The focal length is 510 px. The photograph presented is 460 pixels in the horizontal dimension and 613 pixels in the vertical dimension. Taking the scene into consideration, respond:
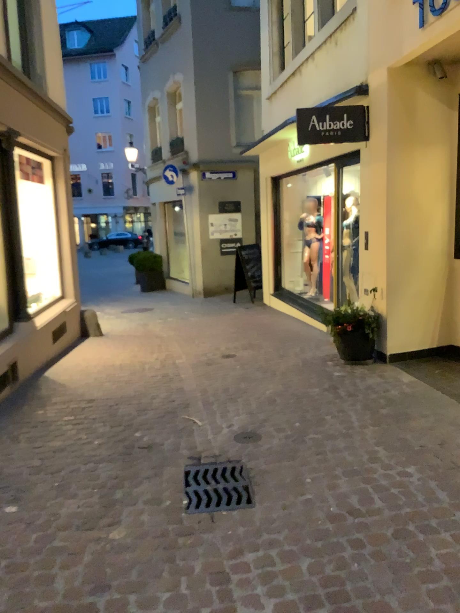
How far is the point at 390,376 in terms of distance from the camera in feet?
15.4

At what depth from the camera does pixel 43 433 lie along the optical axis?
3.71 meters

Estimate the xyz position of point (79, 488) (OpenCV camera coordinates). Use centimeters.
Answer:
(-84, 106, 287)

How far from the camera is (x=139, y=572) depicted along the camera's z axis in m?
2.13

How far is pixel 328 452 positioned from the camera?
322cm

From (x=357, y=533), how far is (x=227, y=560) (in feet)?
1.98

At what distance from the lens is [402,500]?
8.47ft

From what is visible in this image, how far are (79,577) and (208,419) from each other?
1926mm

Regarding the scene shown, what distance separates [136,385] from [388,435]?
8.01ft

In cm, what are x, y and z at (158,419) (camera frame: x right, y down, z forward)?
(-55, 92, 398)

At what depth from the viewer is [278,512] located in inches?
101

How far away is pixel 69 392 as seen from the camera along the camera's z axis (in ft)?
15.4

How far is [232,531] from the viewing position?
2.43 metres

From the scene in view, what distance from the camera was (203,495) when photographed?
282 centimetres

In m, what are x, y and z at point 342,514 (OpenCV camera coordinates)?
(0.55, 1.05, 2.50)

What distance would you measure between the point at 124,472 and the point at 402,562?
5.43 ft
